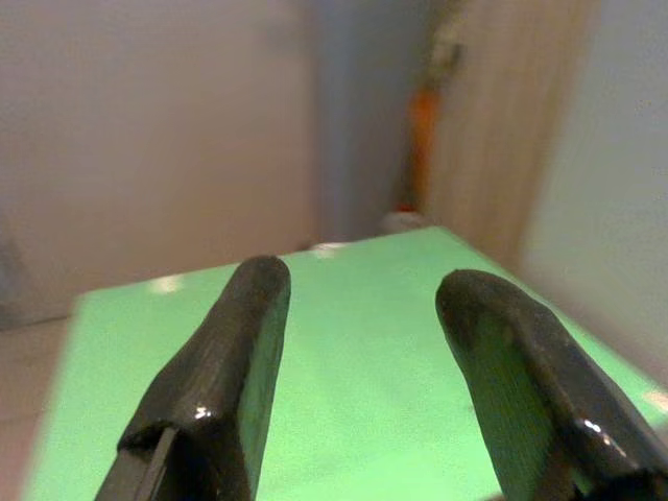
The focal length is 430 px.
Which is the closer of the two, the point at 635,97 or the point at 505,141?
the point at 635,97

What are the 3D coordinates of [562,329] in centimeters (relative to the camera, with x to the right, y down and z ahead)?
(3.8, 1.3, 7.2)

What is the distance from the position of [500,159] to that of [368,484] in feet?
2.204

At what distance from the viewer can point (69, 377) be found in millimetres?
471

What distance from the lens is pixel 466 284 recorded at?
0.091 meters

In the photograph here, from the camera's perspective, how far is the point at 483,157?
87.0 cm

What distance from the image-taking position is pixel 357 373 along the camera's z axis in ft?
1.542

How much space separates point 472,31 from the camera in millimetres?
848

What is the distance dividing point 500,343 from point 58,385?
524 millimetres

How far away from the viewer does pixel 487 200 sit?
88.0 centimetres

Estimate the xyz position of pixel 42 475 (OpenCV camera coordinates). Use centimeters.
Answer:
(-25.9, 19.5, 37.3)

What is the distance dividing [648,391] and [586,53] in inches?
15.06

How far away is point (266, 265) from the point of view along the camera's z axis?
9.6cm

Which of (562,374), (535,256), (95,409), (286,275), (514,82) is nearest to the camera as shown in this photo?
(562,374)

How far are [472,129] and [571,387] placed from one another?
90.6cm

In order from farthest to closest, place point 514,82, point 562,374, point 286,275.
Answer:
point 514,82 > point 286,275 > point 562,374

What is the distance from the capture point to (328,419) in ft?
1.378

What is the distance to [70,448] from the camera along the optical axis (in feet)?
1.294

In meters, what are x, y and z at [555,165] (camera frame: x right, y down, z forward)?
(0.286, -0.115, 0.559)

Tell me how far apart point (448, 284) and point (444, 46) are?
926 mm

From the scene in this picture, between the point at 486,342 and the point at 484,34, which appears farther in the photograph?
the point at 484,34

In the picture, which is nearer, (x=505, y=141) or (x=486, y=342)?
(x=486, y=342)

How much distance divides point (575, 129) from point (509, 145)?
292 mm
